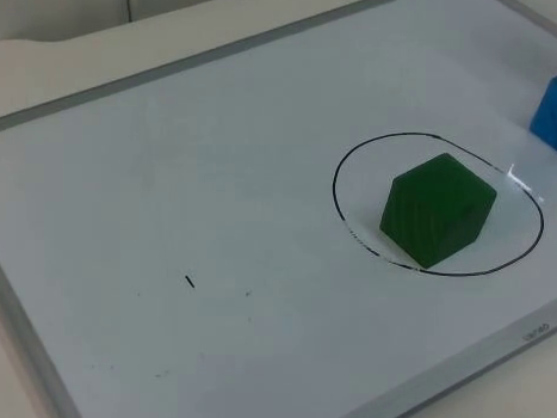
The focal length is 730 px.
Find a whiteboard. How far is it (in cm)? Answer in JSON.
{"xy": [211, 329], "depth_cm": 47.7}
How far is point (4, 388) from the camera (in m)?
0.450
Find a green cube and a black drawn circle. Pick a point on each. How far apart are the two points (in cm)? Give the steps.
Green cube: at (437, 211), depth ≈ 47.8 cm
Black drawn circle: at (410, 134), depth ≈ 60.8 cm
Gap in the image plane ≈ 8.0 cm
Depth gap = 60.8 - 47.8 = 13.0 cm
Straight-line distance = √(gap in the image plane² + depth gap²) = √(8.0² + 13.0²) = 15.3 cm
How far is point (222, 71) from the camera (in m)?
0.667
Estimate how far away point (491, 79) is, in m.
0.660
